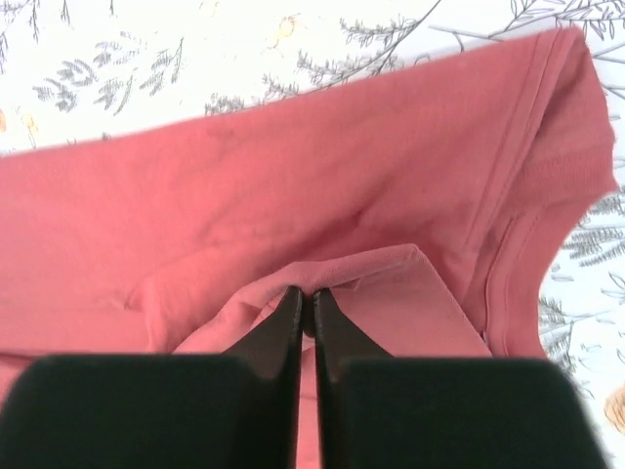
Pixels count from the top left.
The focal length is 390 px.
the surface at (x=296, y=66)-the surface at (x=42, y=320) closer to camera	surface at (x=296, y=66)
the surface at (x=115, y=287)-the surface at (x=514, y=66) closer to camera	surface at (x=514, y=66)
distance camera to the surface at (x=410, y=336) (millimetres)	179
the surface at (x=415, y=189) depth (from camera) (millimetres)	172
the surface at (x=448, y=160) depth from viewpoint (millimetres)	163
